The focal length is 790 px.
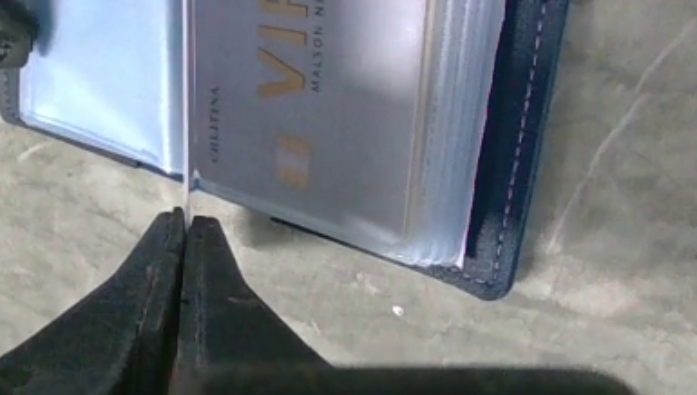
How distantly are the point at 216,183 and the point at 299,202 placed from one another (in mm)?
24

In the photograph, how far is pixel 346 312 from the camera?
0.19 meters

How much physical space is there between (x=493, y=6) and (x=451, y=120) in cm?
2.1

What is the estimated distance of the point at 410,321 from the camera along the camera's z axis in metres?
0.19

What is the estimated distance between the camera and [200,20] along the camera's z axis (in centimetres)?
16.7

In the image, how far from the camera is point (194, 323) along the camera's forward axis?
91 millimetres

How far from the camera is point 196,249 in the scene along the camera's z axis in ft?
0.40

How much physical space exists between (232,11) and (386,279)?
2.76 inches

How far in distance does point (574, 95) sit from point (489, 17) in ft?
0.07

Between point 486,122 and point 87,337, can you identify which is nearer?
point 87,337

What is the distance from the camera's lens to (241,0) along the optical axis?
15.8 cm

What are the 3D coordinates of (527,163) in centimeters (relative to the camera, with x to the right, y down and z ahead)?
(3.3, -0.7, 15.5)

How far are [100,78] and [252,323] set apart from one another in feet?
0.42

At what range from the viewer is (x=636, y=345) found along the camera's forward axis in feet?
0.53

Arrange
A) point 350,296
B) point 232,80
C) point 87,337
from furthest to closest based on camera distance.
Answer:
point 350,296 > point 232,80 > point 87,337

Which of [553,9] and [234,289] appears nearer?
[234,289]

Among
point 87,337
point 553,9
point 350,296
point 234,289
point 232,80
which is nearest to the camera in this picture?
point 87,337

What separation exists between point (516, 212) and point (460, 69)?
0.106 ft

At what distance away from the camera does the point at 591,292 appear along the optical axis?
163 mm

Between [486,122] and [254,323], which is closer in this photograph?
[254,323]

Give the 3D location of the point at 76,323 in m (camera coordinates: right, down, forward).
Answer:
(-0.032, 0.015, 0.089)

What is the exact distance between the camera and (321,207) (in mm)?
165

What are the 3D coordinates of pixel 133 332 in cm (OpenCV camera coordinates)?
(-2.4, 1.5, 8.7)
